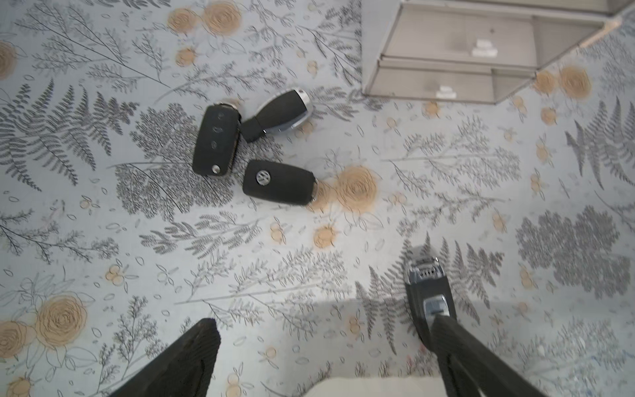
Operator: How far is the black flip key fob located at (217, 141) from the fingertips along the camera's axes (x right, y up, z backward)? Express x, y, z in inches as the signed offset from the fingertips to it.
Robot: (-3.7, 3.9, -4.2)
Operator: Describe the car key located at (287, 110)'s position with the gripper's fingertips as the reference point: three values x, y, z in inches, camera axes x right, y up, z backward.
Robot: (-1.3, 5.1, -4.7)
